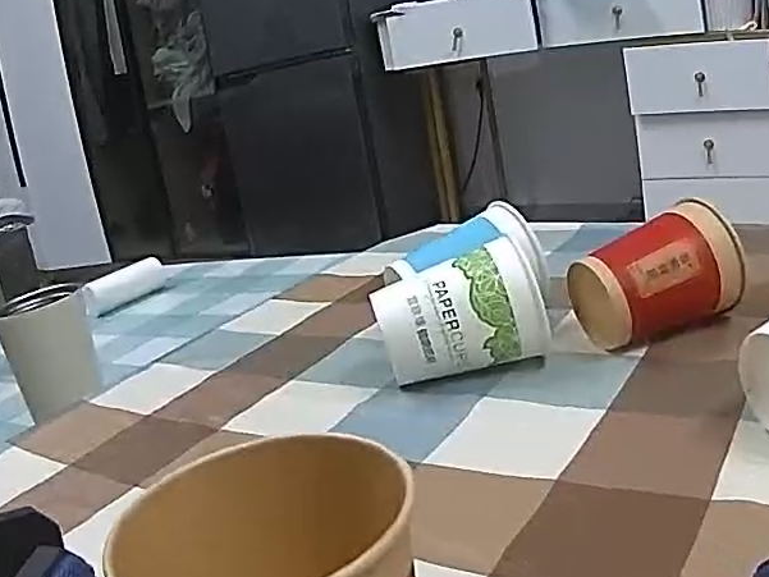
[request] If the red-and-kraft paper cup at [269, 559] marks the destination, how far should the red cup at [674, 271] travel left/right, up/down and forward/back as the camera sees it? Round it.
[reply] left by 0.18 m, down by 0.10 m and back by 0.20 m
[request] Given a 0.03 m finger opening, is the red cup at [674, 271] too wide?
[reply] yep
